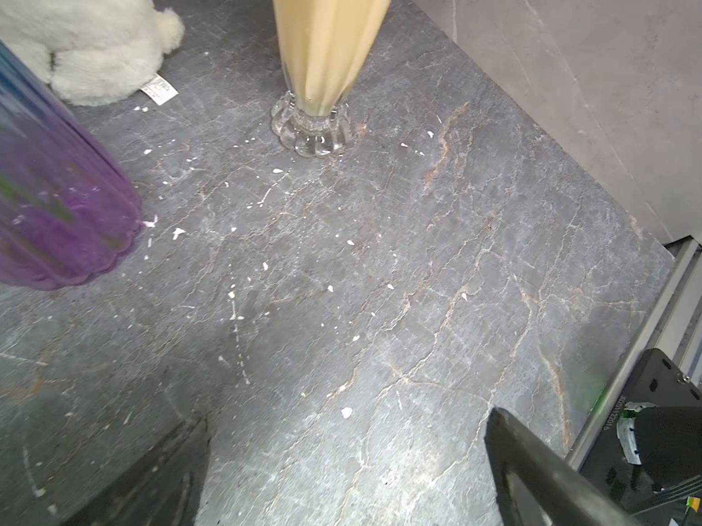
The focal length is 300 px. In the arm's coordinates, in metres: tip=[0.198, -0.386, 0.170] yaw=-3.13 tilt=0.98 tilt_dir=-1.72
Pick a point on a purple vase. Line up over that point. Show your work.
Purple vase: at (22, 201)
Going straight down, the gripper lands at: (302, 433)
Gap right in the image ≈ -0.175 m
Gap up in the image ≈ 0.110 m
Image right, in the arm's axes = (cos(yaw), sin(yaw)) = (cos(-3.13), sin(-3.13)) = (-1.000, -0.012)
Image up, in the arm's axes = (-sin(yaw), cos(yaw)) = (0.012, -1.000)
Move = gap right × image right + gap up × image up = -0.175 × (-1.000, -0.012) + 0.110 × (0.012, -1.000) = (0.176, -0.108) m
New position = tip + move = (0.198, -0.386) + (0.176, -0.108) = (0.374, -0.494) m
Distance to move = √(0.176² + (-0.108)²) = 0.206 m
Lined up to begin with (within 0.02 m)? 0.206 ≥ 0.02, so no
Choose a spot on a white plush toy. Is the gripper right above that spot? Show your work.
White plush toy: at (92, 47)
Going straight down, the gripper lands at: (302, 433)
Gap right in the image ≈ -0.211 m
Gap up in the image ≈ 0.283 m
Image right, in the arm's axes = (cos(yaw), sin(yaw)) = (cos(-3.13), sin(-3.13)) = (-1.000, -0.012)
Image up, in the arm's axes = (-sin(yaw), cos(yaw)) = (0.012, -1.000)
Move = gap right × image right + gap up × image up = -0.211 × (-1.000, -0.012) + 0.283 × (0.012, -1.000) = (0.214, -0.280) m
New position = tip + move = (0.198, -0.386) + (0.214, -0.280) = (0.412, -0.666) m
Distance to move = √(0.214² + (-0.280)²) = 0.352 m
Lined up (within 0.02 m)? 0.352 ≥ 0.02, so no
